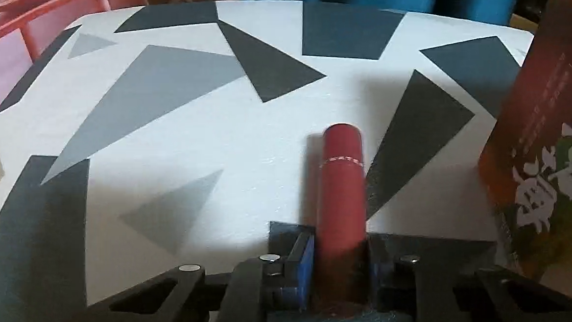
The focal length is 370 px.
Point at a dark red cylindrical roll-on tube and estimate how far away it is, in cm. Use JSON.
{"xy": [339, 279], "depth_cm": 13.2}
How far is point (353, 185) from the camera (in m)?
0.166
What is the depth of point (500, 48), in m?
0.333
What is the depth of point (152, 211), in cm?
17.6
